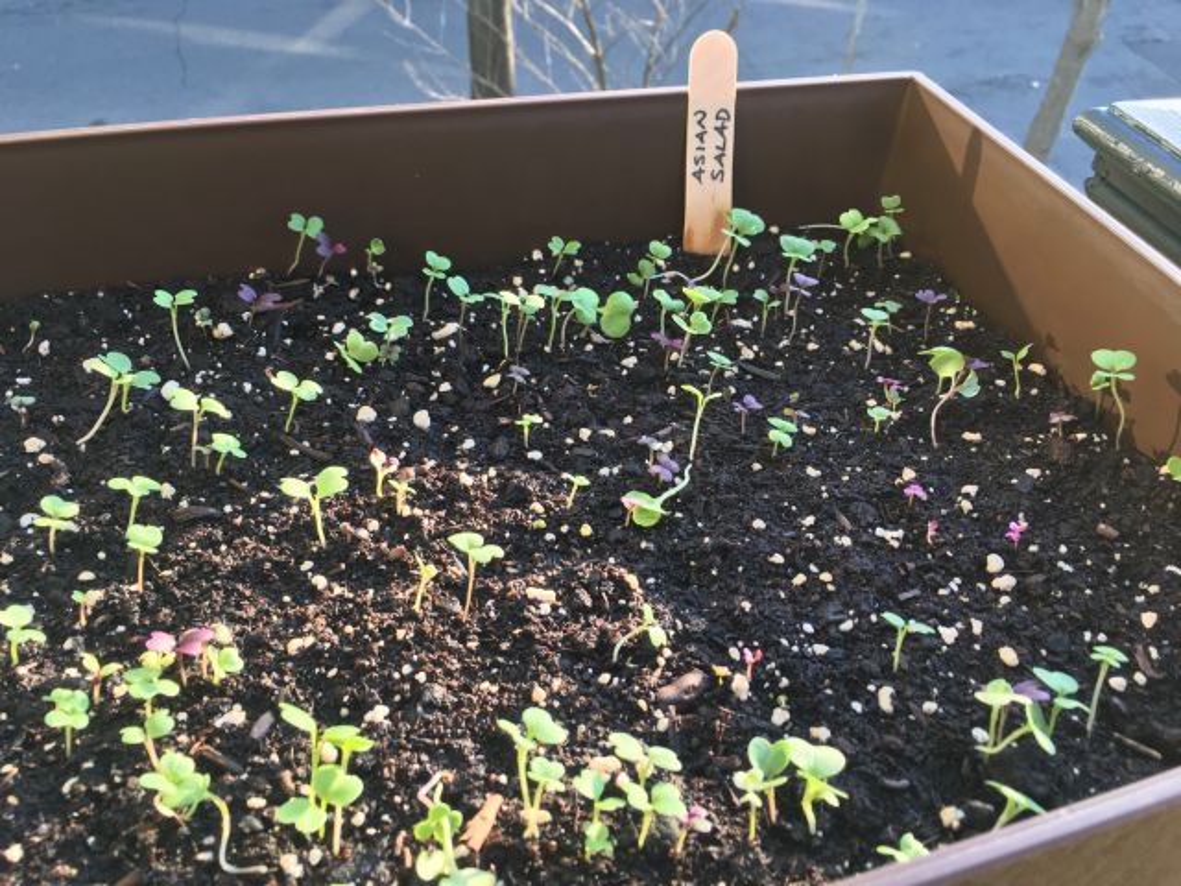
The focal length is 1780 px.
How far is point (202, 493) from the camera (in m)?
0.577
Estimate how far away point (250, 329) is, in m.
0.642
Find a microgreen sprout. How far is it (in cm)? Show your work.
Location: (526, 768)
Opposite edges: (534, 707), (534, 837)
Size in the image = 837 − 707 = 130 px
Real size ≈ 3.5 cm
Depth = focal length × real size ÷ size in the image = 1780 × 3.5 ÷ 130 = 47.9 cm
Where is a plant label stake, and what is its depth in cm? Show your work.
Location: (709, 141)
Opposite edges: (703, 253), (715, 32)
Size in the image = √((715 − 703)² + (253 − 32)²) = 221 px
Real size ≈ 8.3 cm
Depth = focal length × real size ÷ size in the image = 1780 × 8.3 ÷ 221 = 66.9 cm
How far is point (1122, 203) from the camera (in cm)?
62.0
